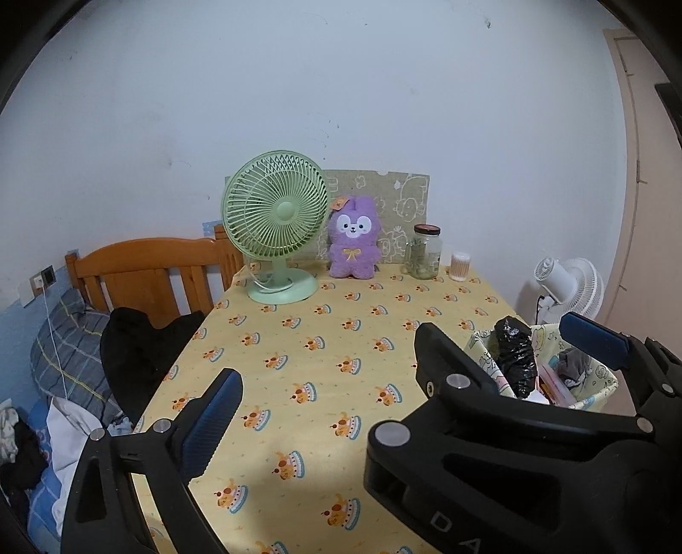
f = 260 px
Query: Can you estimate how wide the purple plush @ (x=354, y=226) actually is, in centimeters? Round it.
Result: About 12 centimeters across.
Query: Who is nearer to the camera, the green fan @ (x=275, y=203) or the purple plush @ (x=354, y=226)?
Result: It's the green fan.
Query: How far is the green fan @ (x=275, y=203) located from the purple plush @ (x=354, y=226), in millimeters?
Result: Roughly 275 millimeters in a straight line.
